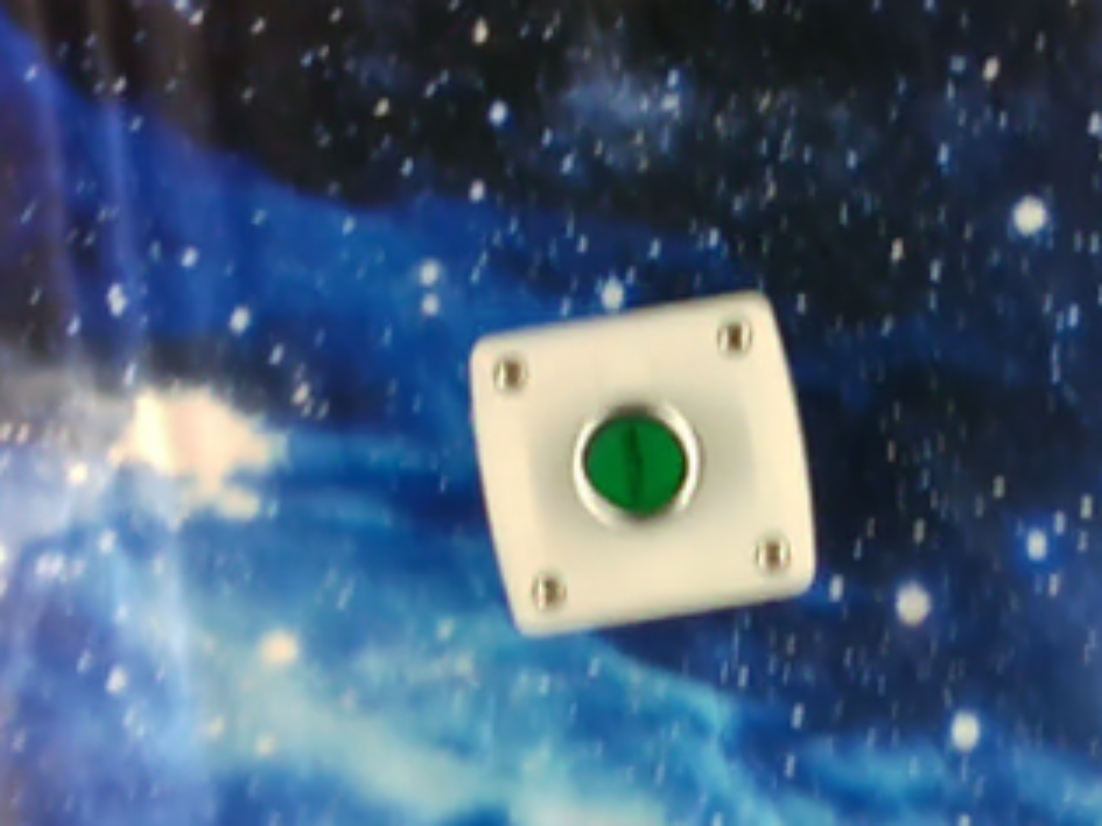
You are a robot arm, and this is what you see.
The span of the box at (704,372) from edge to edge is 77 mm.
In camera coordinates, the button at (631,460) has a depth of 362 mm.
